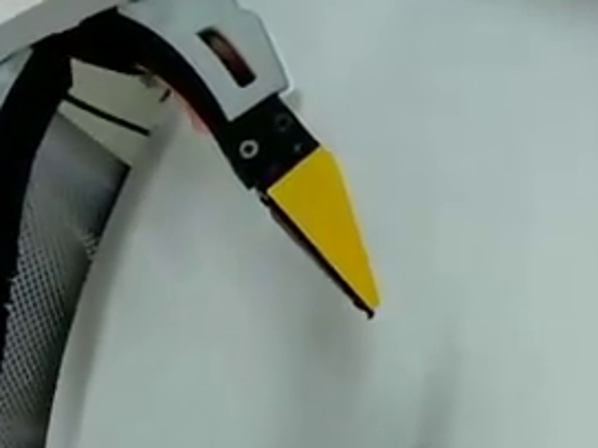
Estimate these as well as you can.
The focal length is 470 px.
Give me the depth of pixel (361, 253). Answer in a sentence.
Pixel (361, 253) sits about 13.3 cm away.
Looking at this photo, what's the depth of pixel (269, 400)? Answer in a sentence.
The depth is 18.2 cm.
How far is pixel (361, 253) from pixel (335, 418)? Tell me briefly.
Best guess: 7.9 cm.
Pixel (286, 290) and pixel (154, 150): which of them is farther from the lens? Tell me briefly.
Pixel (154, 150), I'd say.
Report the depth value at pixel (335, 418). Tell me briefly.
17.3 cm or so.
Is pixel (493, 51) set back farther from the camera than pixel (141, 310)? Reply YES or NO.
YES.
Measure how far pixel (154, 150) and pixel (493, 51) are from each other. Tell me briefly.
Best guess: 20.3 cm.
